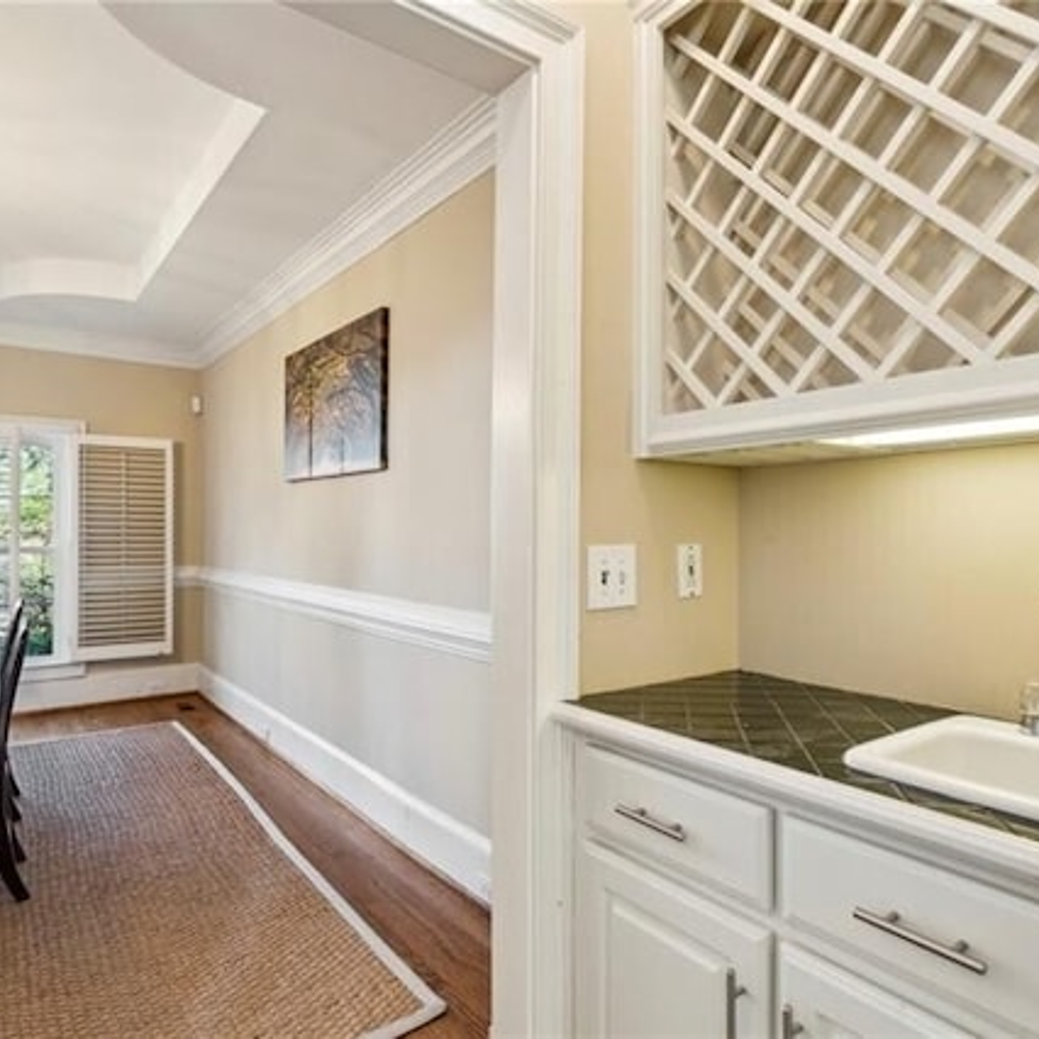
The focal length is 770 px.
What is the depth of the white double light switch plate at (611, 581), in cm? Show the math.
Edge pixels: (611, 544), (611, 609)
Physical size ≈ 13.3 cm
Size in the image = 609 - 544 = 65 px
Distance from the camera = focal length * physical size / size in the image = 770 * 13.3 / 65 = 157.6 cm
